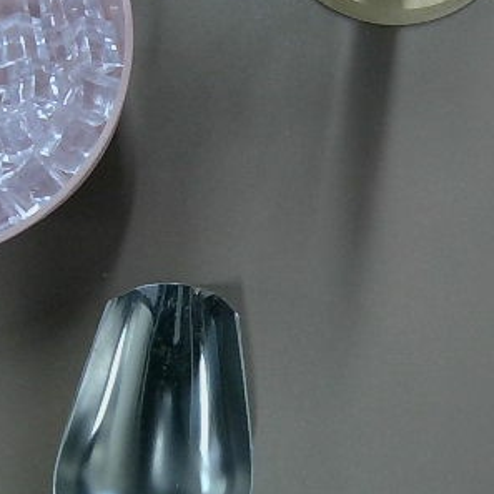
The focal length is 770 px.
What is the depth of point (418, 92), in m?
0.439
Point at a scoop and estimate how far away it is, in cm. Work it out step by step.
Location: (153, 464)
Endpoints: (57, 457), (250, 457)
Span in the image = 250 − 57 = 193 px
Real span ≈ 9.5 cm
Distance = focal length × real span ÷ span in the image = 770 × 9.5 ÷ 193 = 37.9 cm
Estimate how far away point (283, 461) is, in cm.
42.1
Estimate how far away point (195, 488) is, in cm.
38.8
